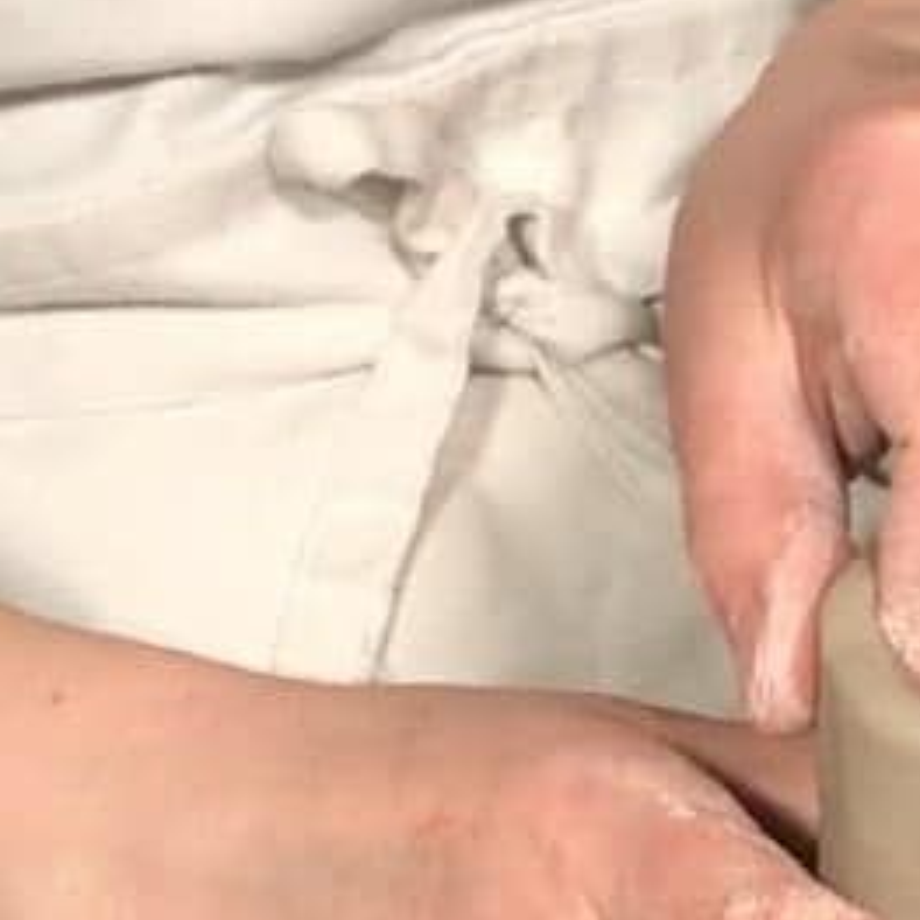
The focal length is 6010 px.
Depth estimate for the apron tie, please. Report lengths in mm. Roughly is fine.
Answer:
959 millimeters
